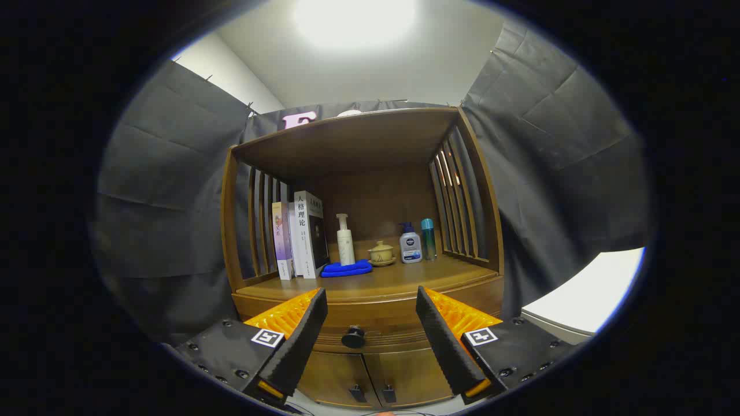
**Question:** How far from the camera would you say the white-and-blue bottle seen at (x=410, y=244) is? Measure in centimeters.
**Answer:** 54.8 centimeters.

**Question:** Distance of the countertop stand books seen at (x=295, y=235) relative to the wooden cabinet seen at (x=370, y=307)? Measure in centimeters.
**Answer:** 31.6 centimeters.

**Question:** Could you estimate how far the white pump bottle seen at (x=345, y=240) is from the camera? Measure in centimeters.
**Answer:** 54.2 centimeters.

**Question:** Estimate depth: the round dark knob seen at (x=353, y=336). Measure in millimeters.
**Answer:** 230 millimeters.

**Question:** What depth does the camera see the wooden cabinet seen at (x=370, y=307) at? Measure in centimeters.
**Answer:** 26.7 centimeters.

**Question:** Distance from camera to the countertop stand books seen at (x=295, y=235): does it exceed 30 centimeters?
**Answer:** Yep.

